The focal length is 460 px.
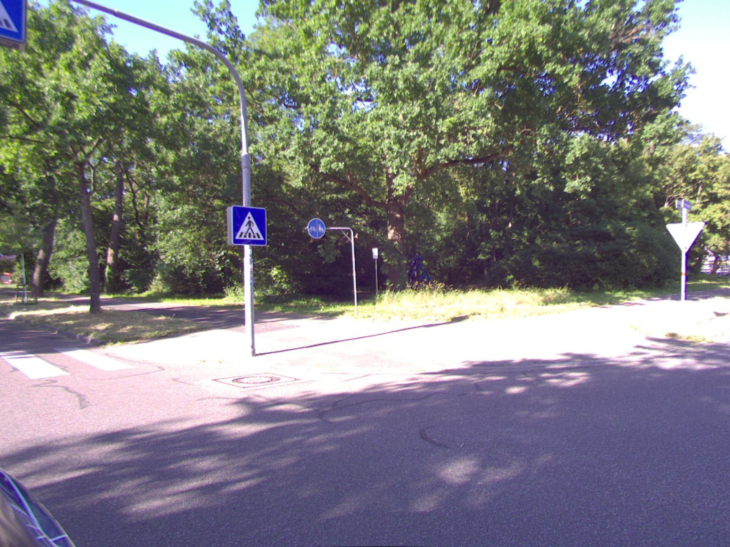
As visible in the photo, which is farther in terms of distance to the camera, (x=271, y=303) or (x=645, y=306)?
(x=271, y=303)

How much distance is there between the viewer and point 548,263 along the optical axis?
87.5ft

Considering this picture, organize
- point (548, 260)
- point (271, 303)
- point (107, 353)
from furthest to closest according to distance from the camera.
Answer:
point (548, 260) > point (271, 303) > point (107, 353)

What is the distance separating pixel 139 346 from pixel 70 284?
122 feet

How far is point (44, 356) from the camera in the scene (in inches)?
381

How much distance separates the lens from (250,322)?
1478cm

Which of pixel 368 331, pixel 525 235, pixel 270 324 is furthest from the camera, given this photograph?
pixel 525 235

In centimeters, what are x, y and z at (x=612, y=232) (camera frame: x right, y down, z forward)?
(1500, -243, 2701)

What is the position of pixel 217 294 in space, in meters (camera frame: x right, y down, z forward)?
(-9.72, 1.35, 30.62)

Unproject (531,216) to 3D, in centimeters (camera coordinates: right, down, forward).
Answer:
(1175, -394, 3169)

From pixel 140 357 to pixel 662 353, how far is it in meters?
10.5

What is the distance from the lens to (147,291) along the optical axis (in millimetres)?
35303

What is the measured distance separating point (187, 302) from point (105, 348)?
14.1 meters

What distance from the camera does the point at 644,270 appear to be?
83.7 feet

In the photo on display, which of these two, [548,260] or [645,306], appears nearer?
[645,306]

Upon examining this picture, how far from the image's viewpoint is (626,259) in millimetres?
25735

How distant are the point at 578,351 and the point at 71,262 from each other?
145ft

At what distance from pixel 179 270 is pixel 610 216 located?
2872 cm

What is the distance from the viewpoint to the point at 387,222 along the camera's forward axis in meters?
24.3

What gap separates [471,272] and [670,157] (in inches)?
1032

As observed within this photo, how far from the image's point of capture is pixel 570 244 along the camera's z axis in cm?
2718

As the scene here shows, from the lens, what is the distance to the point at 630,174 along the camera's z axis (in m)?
17.9

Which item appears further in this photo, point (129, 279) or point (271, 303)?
point (129, 279)
